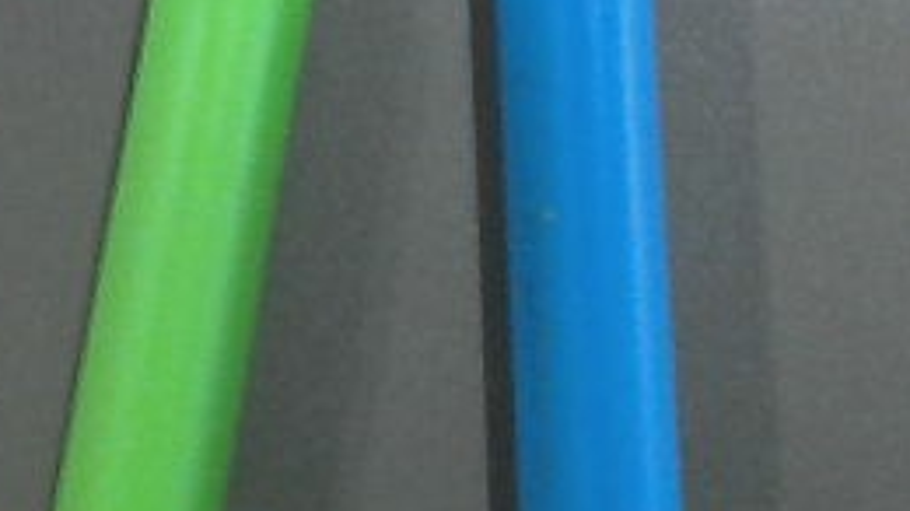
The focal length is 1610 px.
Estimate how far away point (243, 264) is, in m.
0.149
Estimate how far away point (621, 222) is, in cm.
14.7
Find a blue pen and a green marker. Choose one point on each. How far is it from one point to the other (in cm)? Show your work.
Blue pen: at (593, 414), depth ≈ 14.3 cm
Green marker: at (169, 414), depth ≈ 14.4 cm
Gap across the image ≈ 3.8 cm
Depth gap = 14.4 - 14.3 = 0.1 cm
Straight-line distance = √(gap across the image² + depth gap²) = √(3.8² + 0.1²) = 3.8 cm
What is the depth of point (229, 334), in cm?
14.7
